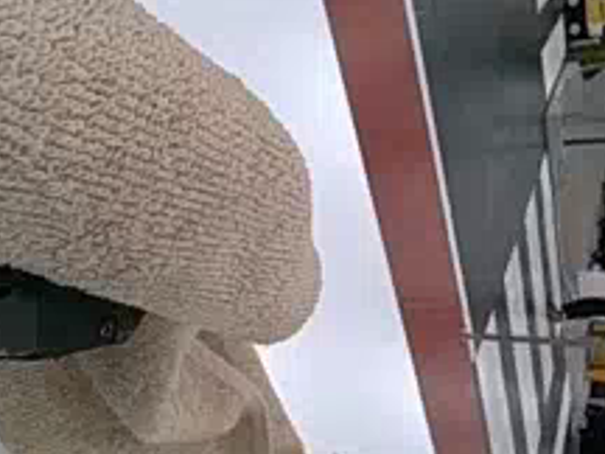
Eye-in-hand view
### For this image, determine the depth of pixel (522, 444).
around 4.94m

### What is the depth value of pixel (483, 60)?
around 4.10m

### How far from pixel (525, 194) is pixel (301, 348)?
around 5.14m

